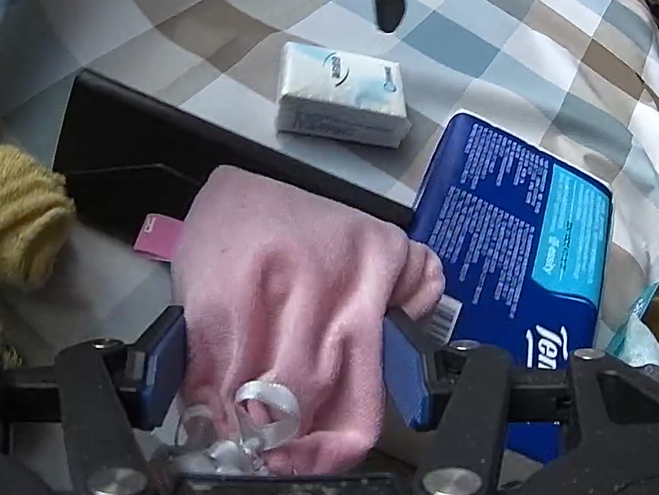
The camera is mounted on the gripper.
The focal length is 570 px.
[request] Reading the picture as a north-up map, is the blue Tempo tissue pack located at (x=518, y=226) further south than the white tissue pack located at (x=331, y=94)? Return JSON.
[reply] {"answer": "yes"}
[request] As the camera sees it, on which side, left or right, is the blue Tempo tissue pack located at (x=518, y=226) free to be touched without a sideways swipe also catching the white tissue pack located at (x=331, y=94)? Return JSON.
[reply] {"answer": "right"}
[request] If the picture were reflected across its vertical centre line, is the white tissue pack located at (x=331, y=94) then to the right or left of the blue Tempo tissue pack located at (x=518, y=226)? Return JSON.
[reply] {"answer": "right"}
